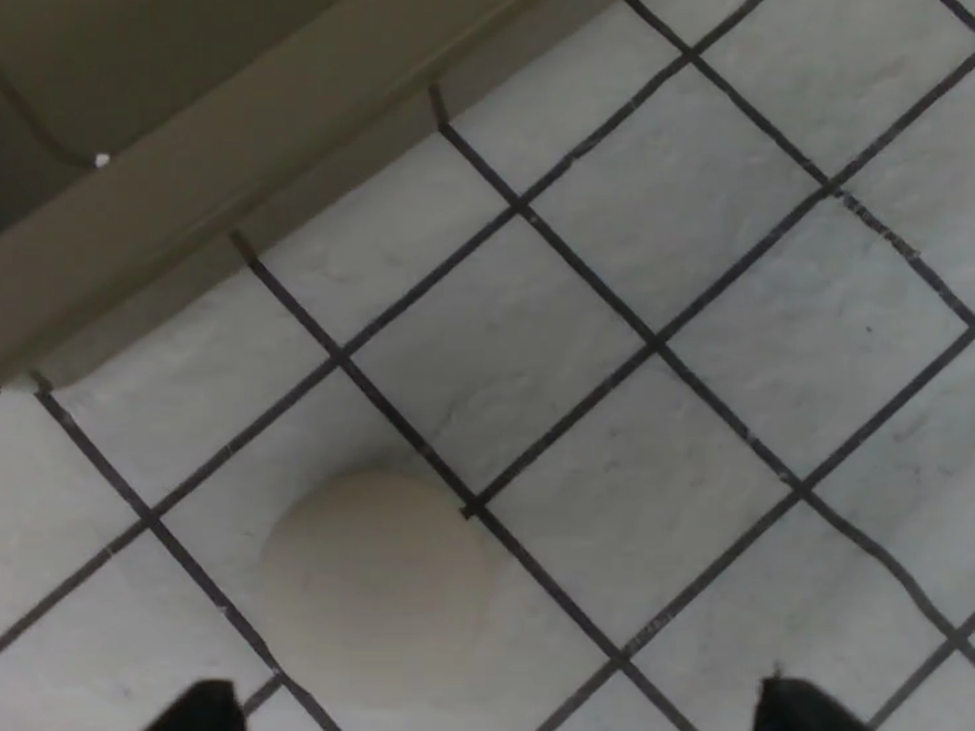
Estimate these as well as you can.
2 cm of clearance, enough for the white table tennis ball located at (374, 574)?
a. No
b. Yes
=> a. No
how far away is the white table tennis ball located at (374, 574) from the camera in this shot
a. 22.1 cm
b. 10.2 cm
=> a. 22.1 cm
